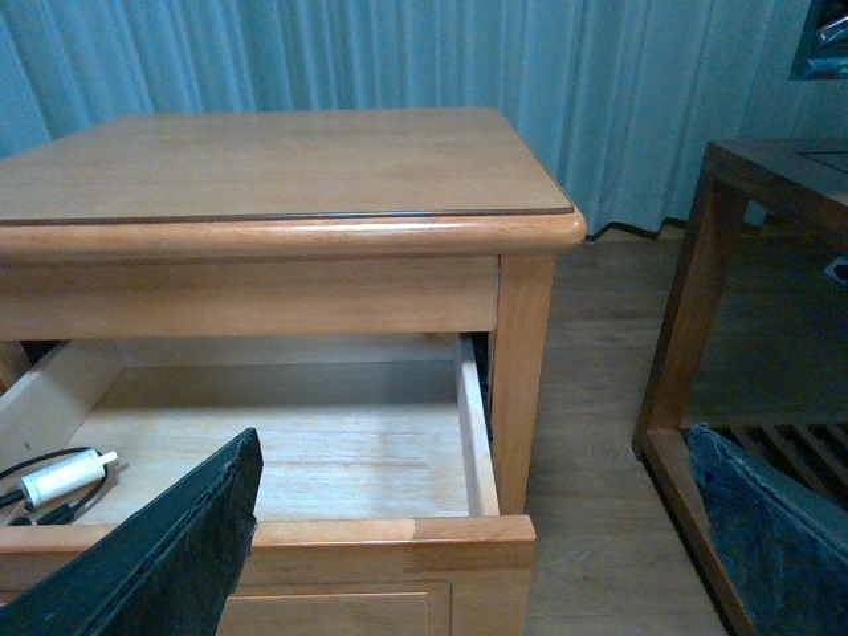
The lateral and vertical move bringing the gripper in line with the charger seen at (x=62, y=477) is 26.4 centimeters to the left and 20.9 centimeters down.
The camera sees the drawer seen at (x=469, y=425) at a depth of 36.0 centimeters.
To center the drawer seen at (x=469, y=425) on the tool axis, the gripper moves 2.2 centimeters to the right and 17.0 centimeters down.
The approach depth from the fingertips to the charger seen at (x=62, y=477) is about 18.9 centimeters.
